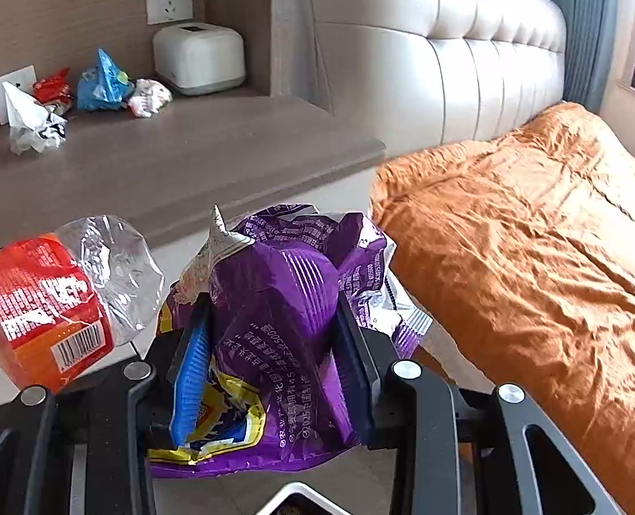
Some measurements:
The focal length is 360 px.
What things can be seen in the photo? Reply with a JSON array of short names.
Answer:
["gripper", "purple wrapper", "clear and red wrapper", "small crumpled wrappers", "white rounded device", "desk", "wall outlet", "bed", "padded headboard", "curtain"]
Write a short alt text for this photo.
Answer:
A gripper holds a crumpled wrapper in a bedroom, with more wrappers nearby and a bed to the right.
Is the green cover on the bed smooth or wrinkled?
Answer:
The bed cover is wrinkled, but it is orange rather than green.
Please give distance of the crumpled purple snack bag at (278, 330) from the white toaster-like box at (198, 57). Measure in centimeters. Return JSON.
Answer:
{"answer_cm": 46}
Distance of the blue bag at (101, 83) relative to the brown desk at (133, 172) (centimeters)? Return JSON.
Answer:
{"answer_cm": 20}
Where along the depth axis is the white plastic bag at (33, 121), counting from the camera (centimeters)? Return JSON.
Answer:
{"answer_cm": 28}
